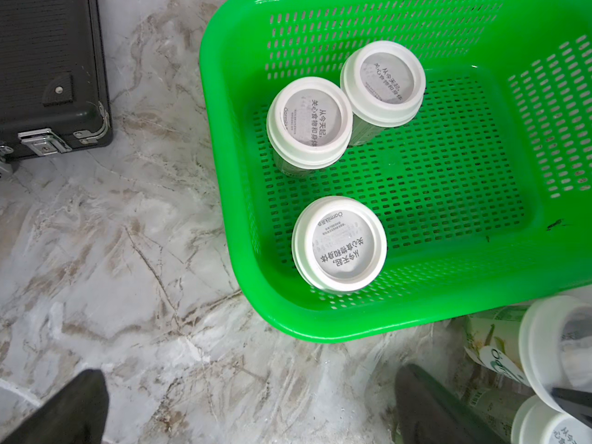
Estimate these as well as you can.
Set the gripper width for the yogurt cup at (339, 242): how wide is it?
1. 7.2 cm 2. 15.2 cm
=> 1.
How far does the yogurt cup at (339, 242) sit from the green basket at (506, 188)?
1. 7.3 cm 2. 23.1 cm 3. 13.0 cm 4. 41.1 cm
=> 2.
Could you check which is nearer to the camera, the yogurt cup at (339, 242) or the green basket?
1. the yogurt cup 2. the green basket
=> 1.
